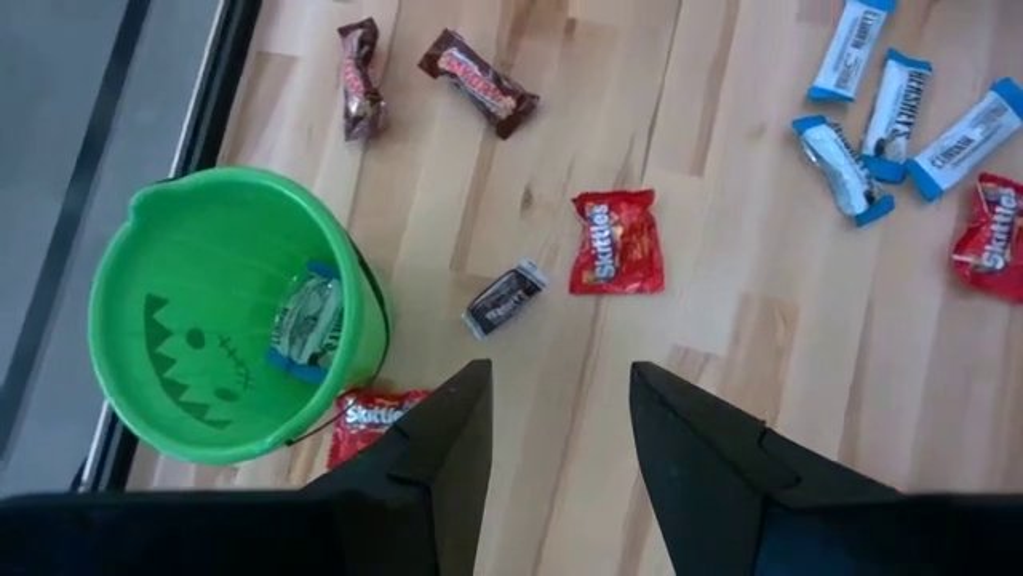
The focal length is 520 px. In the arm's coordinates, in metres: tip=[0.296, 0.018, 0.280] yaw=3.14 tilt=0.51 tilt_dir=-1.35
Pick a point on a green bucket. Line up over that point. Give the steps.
Green bucket: at (178, 258)
Going straight down, the gripper lands at: (579, 373)
Gap right in the picture ≈ -0.256 m
Gap up in the picture ≈ 0.075 m
Picture right, in the arm's axes = (cos(yaw), sin(yaw)) = (cos(3.14), sin(3.14)) = (-1.000, 0.002)
Picture up, in the arm's axes = (-sin(yaw), cos(yaw)) = (-0.002, -1.000)
Move = gap right * picture right + gap up * picture up = -0.256 * (-1.000, 0.002) + 0.075 * (-0.002, -1.000) = (0.256, -0.076) m
Goal = tip + move = (0.296, 0.018) + (0.256, -0.076) = (0.552, -0.058) m
Distance to move = sqrt(0.256^2 + (-0.076)^2) = 0.267 m
Already lined up (within 0.02 m)? 0.267 >= 0.02, so no
